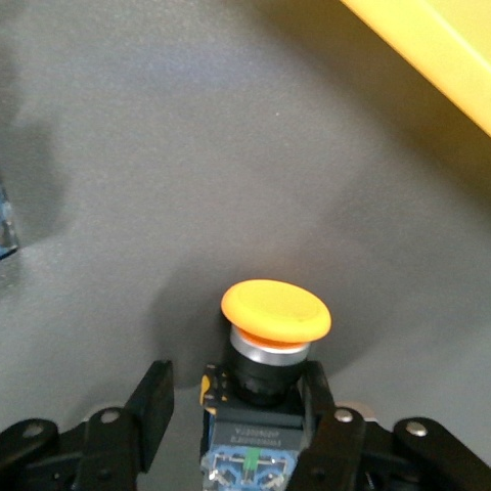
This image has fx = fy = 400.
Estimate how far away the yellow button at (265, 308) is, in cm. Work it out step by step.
Physical size ≈ 3.8 cm
Opposite edges: (222, 299), (331, 323)
Apparent size = √((331 - 222)² + (323 - 299)²) = 112 px
Distance from the camera = focal length · physical size / apparent size = 400 · 3.8 / 112 = 13.6 cm
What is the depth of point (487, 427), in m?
0.189
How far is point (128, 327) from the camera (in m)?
0.157
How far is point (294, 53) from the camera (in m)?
0.138
